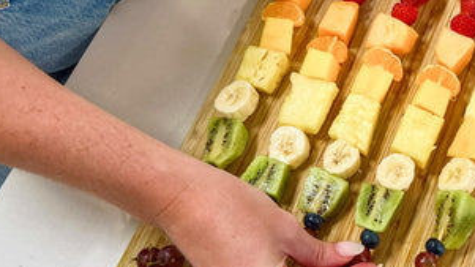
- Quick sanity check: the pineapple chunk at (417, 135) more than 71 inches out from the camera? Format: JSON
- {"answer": false}
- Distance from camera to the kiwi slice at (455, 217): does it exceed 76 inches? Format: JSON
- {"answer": false}
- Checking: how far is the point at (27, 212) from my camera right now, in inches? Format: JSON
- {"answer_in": 33.5}
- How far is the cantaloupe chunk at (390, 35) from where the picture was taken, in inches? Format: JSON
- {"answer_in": 34.8}
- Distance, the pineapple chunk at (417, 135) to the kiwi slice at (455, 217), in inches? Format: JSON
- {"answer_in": 3.4}
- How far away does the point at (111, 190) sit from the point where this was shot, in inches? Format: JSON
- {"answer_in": 26.7}
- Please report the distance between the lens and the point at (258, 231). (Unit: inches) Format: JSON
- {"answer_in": 27.8}
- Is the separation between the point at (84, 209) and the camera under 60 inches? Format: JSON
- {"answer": true}
